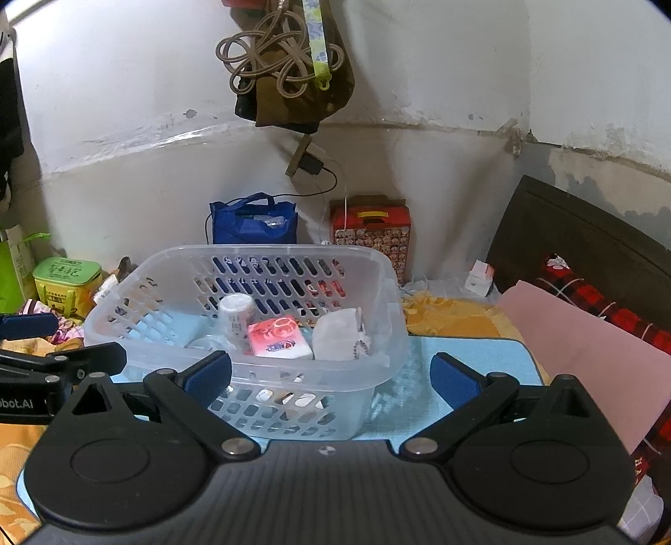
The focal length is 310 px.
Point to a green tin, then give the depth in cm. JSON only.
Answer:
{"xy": [67, 278], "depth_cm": 76.0}

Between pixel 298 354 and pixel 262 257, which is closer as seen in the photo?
pixel 298 354

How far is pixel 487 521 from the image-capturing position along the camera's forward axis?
0.034 meters

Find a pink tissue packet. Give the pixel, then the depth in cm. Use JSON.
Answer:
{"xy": [278, 340], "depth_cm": 30.5}

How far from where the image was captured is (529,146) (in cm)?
94.0

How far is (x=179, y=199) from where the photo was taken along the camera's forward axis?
861 mm

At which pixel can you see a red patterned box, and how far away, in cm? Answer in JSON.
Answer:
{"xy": [371, 234], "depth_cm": 98.8}

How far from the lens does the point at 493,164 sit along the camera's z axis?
983 millimetres

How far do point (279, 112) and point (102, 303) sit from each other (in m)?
0.552

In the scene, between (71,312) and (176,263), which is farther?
(71,312)

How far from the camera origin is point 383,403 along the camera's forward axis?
0.999 ft

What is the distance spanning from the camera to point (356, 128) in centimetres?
86.2

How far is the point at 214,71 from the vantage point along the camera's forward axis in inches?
27.51

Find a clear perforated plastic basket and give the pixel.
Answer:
[302, 372]

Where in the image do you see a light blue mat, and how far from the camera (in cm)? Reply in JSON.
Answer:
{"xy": [488, 355], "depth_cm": 35.5}

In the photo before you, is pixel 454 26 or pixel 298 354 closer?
pixel 298 354

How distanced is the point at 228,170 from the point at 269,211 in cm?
18.0

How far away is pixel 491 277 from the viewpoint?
3.467 feet

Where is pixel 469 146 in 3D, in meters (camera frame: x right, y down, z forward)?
(0.475, -0.468, 0.940)

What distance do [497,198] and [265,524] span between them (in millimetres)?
1252

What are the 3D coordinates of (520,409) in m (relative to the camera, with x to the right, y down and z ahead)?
(0.054, 0.037, 0.073)

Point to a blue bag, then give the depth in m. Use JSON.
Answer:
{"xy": [253, 220], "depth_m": 0.821}

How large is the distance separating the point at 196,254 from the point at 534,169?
1.164 metres
